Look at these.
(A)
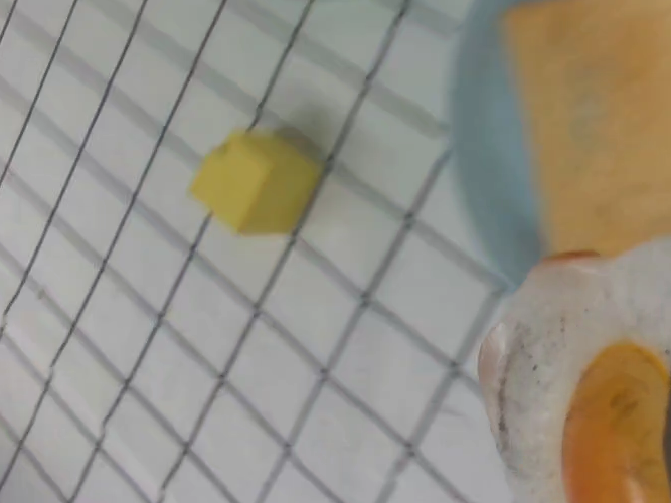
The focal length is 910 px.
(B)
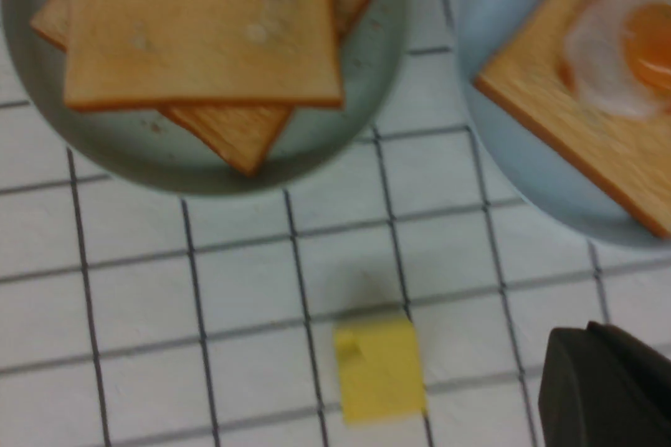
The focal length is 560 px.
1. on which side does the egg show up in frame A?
right
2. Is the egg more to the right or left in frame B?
right
